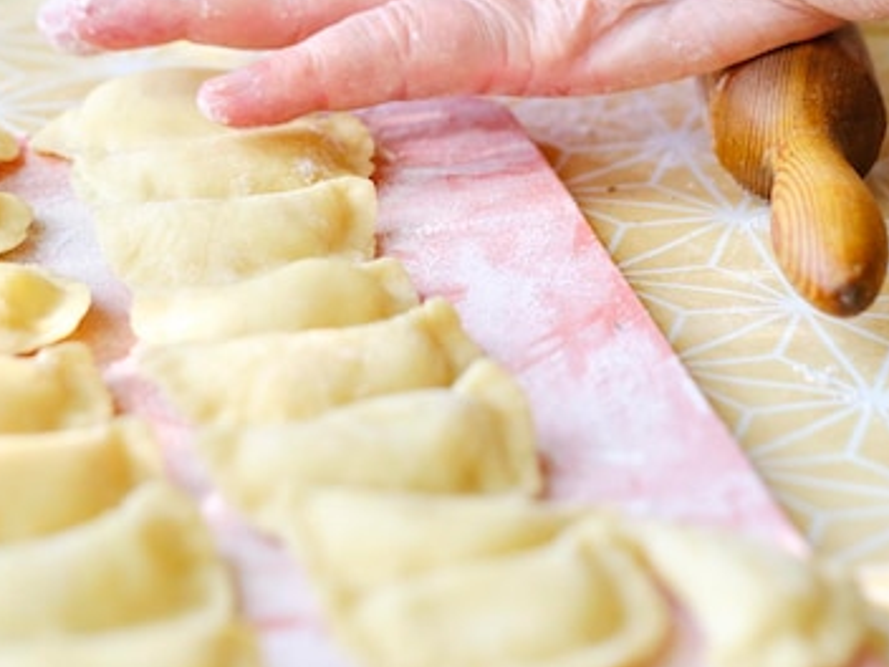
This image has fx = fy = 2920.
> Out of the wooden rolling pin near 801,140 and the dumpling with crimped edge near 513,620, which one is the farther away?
The wooden rolling pin is further away.
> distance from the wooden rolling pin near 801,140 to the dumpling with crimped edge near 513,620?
Close to 171 millimetres.
